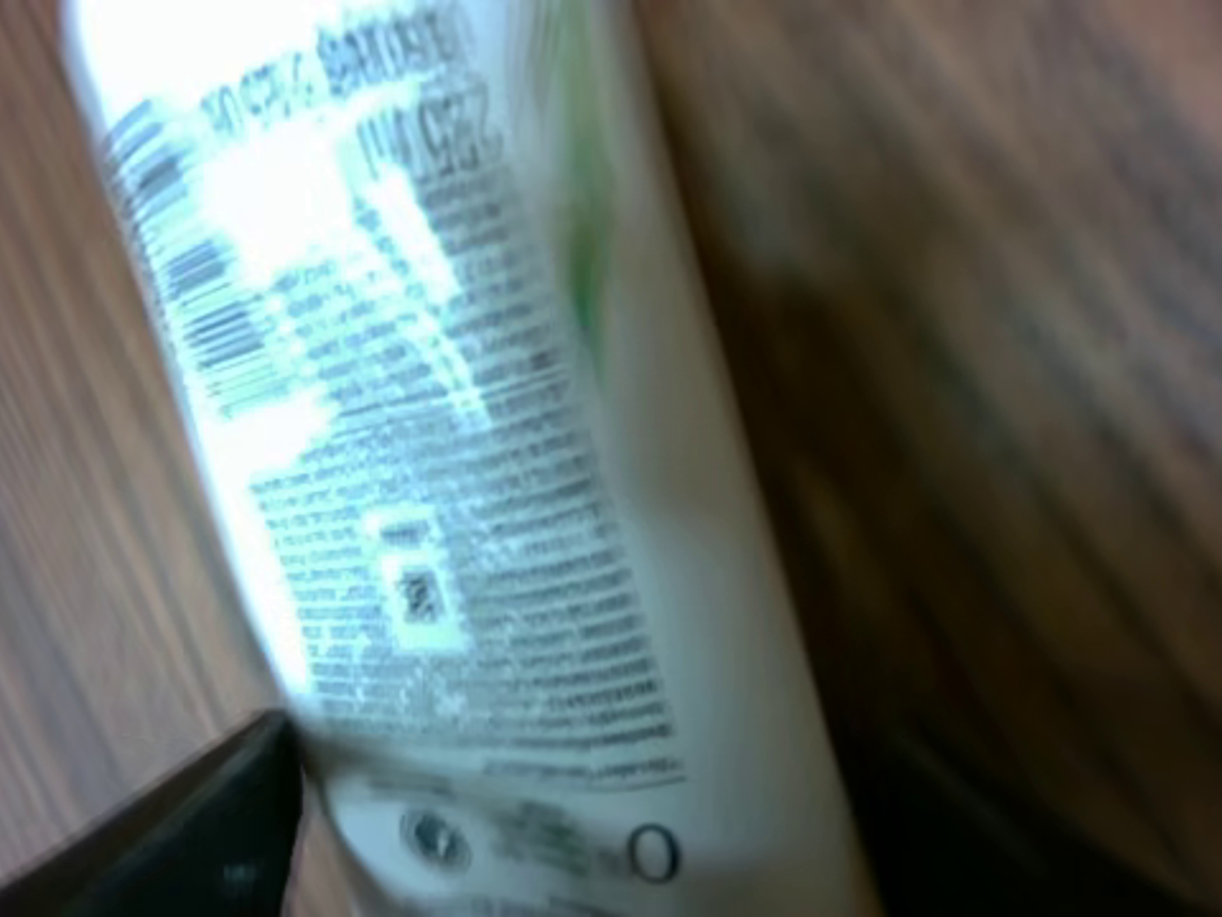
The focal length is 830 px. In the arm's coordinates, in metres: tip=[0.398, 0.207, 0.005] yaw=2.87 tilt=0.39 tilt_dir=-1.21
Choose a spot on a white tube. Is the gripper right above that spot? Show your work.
White tube: at (395, 194)
Going straight down, the gripper lands at: (581, 758)
Offset right in the picture ≈ -0.009 m
Offset up in the picture ≈ 0.058 m
Picture right, in the arm's axes = (cos(yaw), sin(yaw)) = (cos(2.87), sin(2.87)) = (-0.963, 0.268)
Picture up, in the arm's axes = (-sin(yaw), cos(yaw)) = (-0.268, -0.963)
Move = offset right * picture right + offset up * picture up = -0.009 * (-0.963, 0.268) + 0.058 * (-0.268, -0.963) = (-0.007, -0.058) m
Target = tip + move = (0.398, 0.207) + (-0.007, -0.058) = (0.391, 0.149) m
Distance to move = sqrt((-0.007)^2 + (-0.058)^2) = 0.058 m
Lined up (within 0.02 m)? 0.058 >= 0.02, so no
